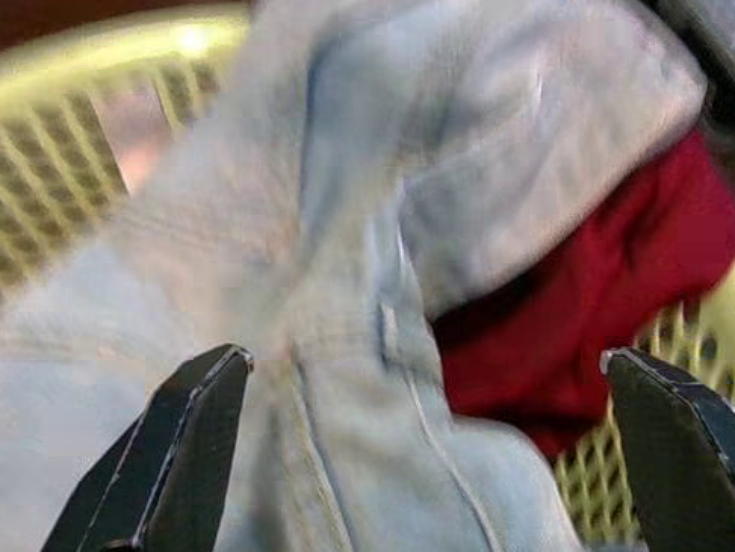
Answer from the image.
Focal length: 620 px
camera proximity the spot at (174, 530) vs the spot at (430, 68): spot at (174, 530)
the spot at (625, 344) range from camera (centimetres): 19.3
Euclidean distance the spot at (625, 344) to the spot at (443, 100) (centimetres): 9.5
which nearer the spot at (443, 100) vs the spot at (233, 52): spot at (443, 100)
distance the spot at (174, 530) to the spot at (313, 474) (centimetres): 5.5
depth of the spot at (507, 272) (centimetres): 18.8
